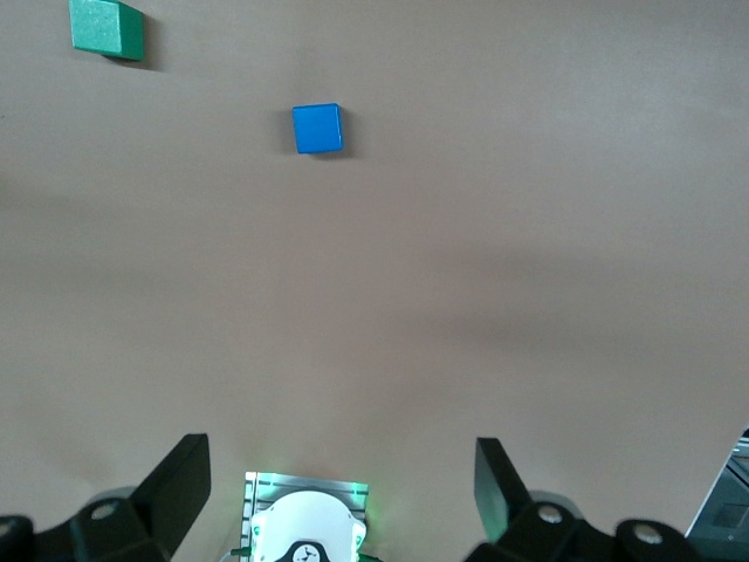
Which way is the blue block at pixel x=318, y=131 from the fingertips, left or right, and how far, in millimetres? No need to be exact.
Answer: 50 mm to the left, more or less.
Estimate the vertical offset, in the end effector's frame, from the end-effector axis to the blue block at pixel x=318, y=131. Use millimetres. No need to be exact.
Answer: A correction of 186 mm up.
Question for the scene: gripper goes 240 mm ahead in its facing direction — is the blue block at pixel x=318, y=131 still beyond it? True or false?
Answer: True
